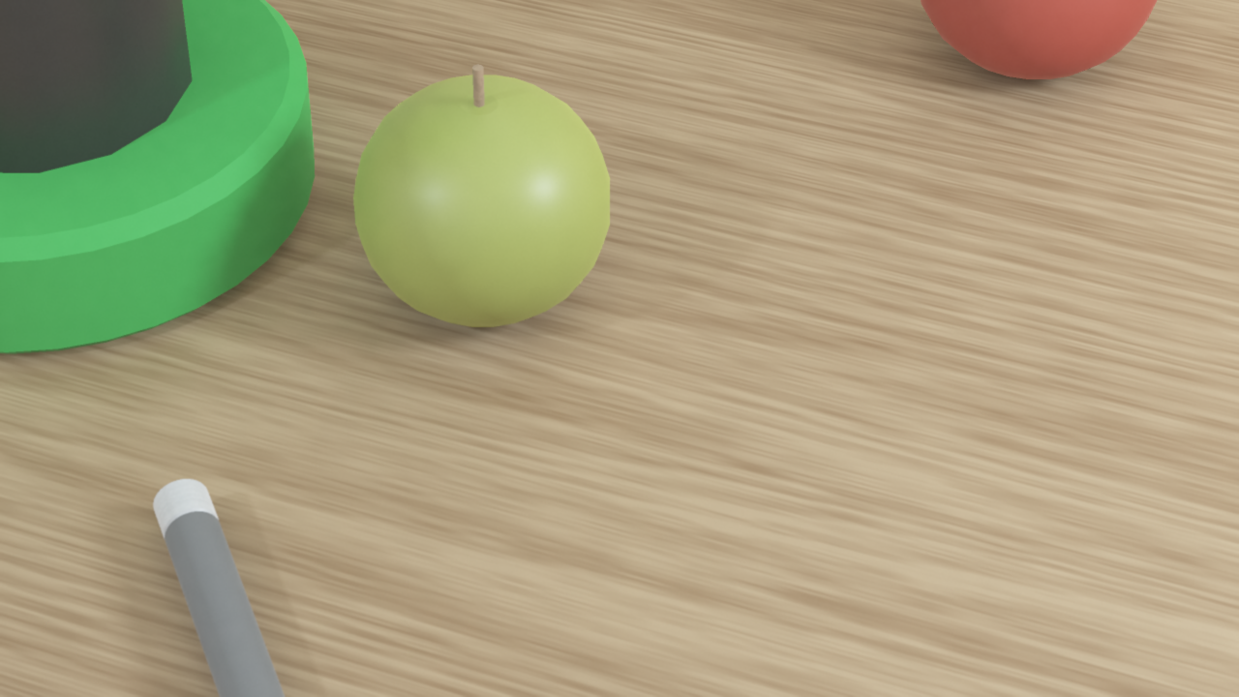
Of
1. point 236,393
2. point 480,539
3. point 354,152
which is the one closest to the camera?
point 480,539

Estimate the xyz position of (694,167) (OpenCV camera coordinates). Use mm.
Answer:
(20, -47, 664)

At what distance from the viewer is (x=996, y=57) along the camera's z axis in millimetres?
673

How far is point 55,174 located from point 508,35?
156 mm

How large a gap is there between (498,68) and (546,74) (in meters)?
0.01

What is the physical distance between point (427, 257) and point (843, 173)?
13.2 cm

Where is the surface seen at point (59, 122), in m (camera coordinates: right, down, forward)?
(-0.131, -0.053, 0.597)

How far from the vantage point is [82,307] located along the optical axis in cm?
59.6

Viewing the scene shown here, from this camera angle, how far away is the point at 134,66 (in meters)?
0.60

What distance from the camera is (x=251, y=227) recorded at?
0.62 m

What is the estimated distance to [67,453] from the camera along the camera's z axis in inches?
22.87

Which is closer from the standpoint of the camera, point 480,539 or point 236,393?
point 480,539

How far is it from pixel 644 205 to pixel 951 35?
98mm

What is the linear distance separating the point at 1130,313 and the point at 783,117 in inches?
4.48

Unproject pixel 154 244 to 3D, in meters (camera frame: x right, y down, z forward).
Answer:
(-0.108, -0.024, 0.594)

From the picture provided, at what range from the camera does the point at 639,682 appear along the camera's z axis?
0.53 metres

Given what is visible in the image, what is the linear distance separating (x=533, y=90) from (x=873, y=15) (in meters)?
0.15

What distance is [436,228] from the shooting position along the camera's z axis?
1.899ft

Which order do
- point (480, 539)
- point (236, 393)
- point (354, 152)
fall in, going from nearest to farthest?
point (480, 539), point (236, 393), point (354, 152)

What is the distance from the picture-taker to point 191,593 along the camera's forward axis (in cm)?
53.5

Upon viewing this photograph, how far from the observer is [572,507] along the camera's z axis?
1.865 feet

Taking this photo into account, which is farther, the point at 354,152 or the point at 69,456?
the point at 354,152

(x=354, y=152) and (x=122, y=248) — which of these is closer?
(x=122, y=248)
